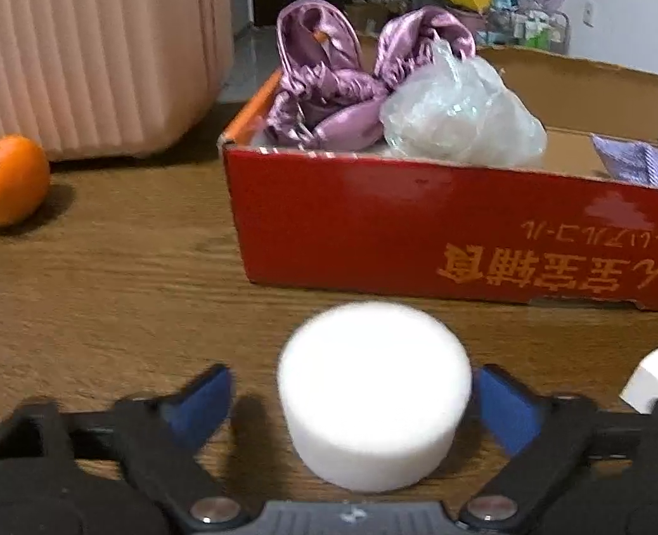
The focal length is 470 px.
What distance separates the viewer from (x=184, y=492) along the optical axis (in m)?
0.066

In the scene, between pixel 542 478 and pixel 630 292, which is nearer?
pixel 542 478

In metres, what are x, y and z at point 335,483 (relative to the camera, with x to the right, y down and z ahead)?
(0.001, 0.069, 0.142)

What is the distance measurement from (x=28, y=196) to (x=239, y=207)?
0.576 feet

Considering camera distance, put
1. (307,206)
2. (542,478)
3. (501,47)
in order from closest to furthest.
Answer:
(542,478), (307,206), (501,47)

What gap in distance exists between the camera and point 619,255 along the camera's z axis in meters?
0.177

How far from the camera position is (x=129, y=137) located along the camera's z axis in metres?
0.303

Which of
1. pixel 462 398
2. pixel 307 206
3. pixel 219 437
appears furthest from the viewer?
pixel 307 206

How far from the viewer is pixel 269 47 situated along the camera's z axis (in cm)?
357.9

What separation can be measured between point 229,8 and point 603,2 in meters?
1.502

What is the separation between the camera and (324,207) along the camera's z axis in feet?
0.609

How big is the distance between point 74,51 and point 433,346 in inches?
11.35

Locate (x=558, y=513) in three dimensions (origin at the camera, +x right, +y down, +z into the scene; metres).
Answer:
(0.032, 0.035, 0.055)

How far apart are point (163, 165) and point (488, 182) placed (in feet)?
0.796

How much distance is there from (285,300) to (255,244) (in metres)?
0.030

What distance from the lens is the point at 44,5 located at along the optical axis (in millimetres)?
238

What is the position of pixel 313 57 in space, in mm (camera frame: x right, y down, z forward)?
(-9, -106, 223)

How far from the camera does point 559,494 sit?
2.58 inches

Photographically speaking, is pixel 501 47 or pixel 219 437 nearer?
pixel 219 437

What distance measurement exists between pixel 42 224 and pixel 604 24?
5.531 feet

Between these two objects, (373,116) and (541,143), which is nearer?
(541,143)

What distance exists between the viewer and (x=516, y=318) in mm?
201

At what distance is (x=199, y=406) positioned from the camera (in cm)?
11.7
